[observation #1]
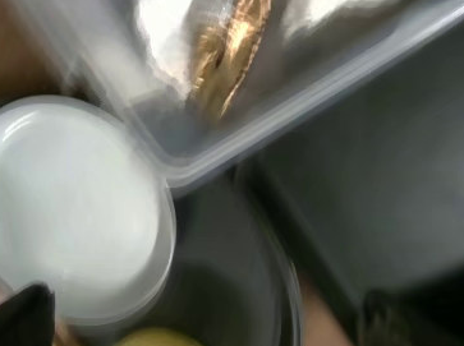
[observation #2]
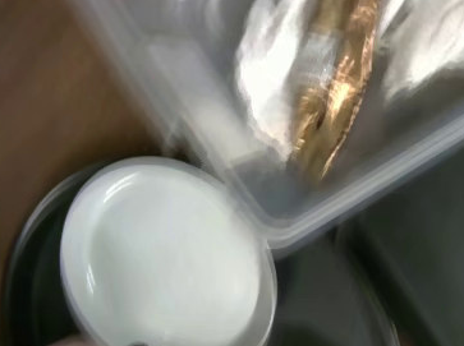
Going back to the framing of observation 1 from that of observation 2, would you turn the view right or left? Right.
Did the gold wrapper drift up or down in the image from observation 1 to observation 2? Down.
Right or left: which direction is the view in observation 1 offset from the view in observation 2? Right.
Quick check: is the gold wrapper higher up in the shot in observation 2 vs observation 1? No.
